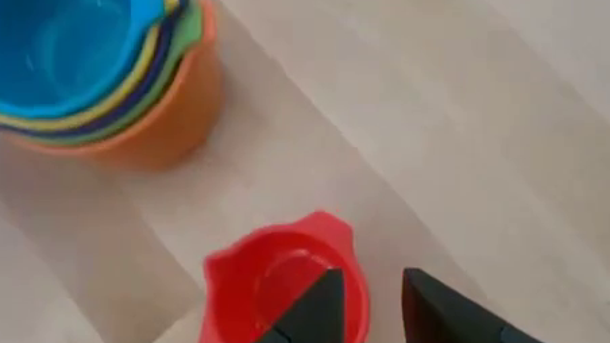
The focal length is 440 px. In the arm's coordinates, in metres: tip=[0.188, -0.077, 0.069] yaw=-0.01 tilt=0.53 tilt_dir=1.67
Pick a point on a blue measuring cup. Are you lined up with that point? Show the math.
Blue measuring cup: pixel (26, 39)
Where the gripper would land: (372, 290)
Error right in the picture ≈ -0.126 m
Error up in the picture ≈ 0.089 m
Picture right, in the arm's axes = (cos(yaw), sin(yaw)) = (cos(-0.01), sin(-0.01)) = (1.000, -0.010)
Picture up, in the arm's axes = (-sin(yaw), cos(yaw)) = (0.010, 1.000)
Move = error right × picture right + error up × picture up = -0.126 × (1.000, -0.010) + 0.089 × (0.010, 1.000) = (-0.125, 0.090) m
Goal = tip + move = (0.188, -0.077) + (-0.125, 0.090) = (0.063, 0.013) m
Length of the move = √((-0.125)² + 0.090²) = 0.154 m
Lined up (within 0.02 m)? 0.154 ≥ 0.02, so no
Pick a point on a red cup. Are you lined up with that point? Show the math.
Red cup: pixel (262, 272)
Where the gripper would land: (372, 290)
Error right in the picture ≈ -0.045 m
Error up in the picture ≈ 0.008 m
Picture right, in the arm's axes = (cos(yaw), sin(yaw)) = (cos(-0.01), sin(-0.01)) = (1.000, -0.010)
Picture up, in the arm's axes = (-sin(yaw), cos(yaw)) = (0.010, 1.000)
Move = error right × picture right + error up × picture up = -0.045 × (1.000, -0.010) + 0.008 × (0.010, 1.000) = (-0.045, 0.008) m
Goal = tip + move = (0.188, -0.077) + (-0.045, 0.008) = (0.143, -0.069) m
Length of the move = √((-0.045)² + 0.008²) = 0.046 m
Lined up (within 0.02 m)? 0.046 ≥ 0.02, so no
